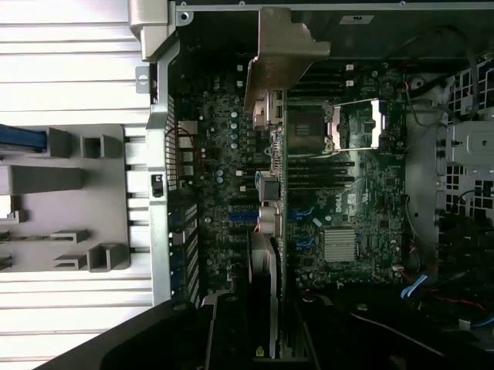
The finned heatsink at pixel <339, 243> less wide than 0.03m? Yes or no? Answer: No.
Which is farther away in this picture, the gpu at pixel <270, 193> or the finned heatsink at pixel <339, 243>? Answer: The finned heatsink is further.
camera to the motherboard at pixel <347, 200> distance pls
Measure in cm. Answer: Its depth is about 41.7cm.
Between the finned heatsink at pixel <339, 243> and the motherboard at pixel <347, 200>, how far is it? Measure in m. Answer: It's about 0.060m.
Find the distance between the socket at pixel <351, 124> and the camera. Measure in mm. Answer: Estimated at 410mm.
